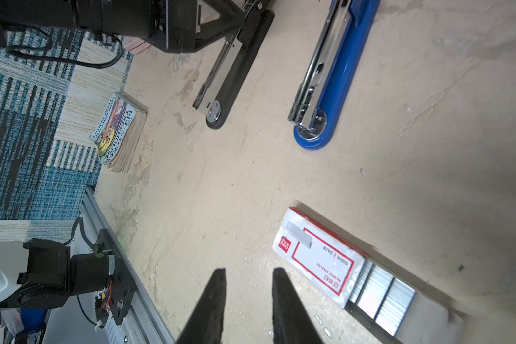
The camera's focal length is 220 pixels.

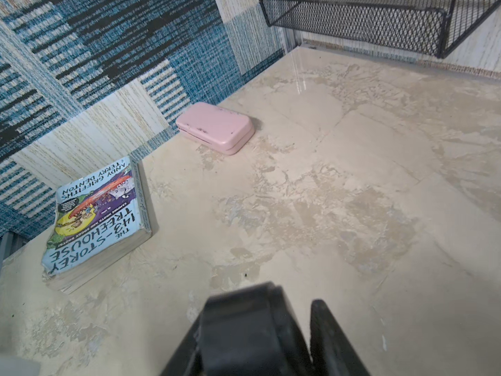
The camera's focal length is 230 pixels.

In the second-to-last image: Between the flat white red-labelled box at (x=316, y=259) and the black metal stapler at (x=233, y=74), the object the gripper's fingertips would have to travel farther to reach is the black metal stapler.
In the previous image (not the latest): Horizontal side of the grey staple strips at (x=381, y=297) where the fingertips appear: left
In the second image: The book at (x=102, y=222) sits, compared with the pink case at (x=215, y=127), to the left in the photo.
